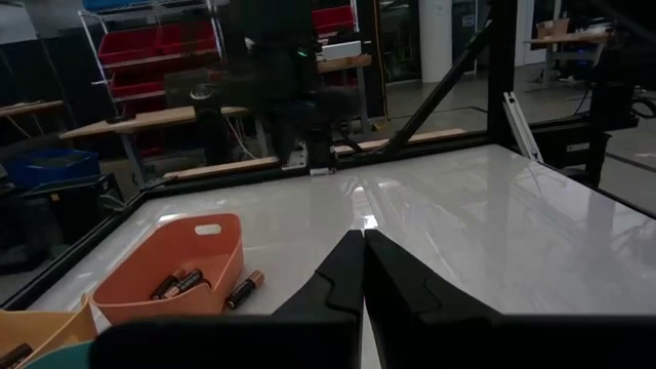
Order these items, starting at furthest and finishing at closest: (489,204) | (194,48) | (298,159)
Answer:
(194,48) → (298,159) → (489,204)

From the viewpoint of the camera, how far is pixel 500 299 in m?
0.299

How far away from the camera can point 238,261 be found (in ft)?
1.226

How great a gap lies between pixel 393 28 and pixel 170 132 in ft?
10.401

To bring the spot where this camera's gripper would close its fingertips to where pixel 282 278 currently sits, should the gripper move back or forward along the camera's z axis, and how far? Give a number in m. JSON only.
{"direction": "forward", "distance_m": 0.265}

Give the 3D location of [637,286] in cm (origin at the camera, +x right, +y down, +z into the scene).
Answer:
(27.2, 8.7, 29.1)

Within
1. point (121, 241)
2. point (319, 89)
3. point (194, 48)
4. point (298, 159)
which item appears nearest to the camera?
point (319, 89)

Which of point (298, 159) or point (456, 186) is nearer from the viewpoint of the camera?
point (456, 186)

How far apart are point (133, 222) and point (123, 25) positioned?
397.0 cm

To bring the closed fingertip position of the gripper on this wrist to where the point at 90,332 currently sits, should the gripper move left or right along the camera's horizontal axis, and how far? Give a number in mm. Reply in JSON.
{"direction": "left", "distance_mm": 215}

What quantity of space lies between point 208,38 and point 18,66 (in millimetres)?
2016

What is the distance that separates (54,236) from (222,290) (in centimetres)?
260.4

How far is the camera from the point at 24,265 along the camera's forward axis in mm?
2231

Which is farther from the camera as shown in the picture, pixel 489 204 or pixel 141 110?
pixel 141 110

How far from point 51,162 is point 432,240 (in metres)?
3.568

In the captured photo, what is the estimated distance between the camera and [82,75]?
11.568 feet

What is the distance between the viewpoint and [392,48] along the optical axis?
456.0 cm

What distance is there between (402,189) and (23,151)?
390.8 centimetres

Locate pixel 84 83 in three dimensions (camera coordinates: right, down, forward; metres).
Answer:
(-2.656, -1.130, 3.546)

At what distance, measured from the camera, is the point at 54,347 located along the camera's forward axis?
0.809 feet

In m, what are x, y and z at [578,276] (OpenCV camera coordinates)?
(0.237, 0.084, 0.313)

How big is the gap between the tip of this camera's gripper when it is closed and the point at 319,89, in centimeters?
27.3

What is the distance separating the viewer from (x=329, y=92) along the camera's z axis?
35.3 centimetres

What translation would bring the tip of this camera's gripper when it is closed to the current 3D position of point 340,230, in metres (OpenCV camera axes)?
(0.004, 0.038, 0.346)

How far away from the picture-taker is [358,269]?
0.077m

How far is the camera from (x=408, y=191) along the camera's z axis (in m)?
0.541

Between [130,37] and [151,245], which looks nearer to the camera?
[151,245]
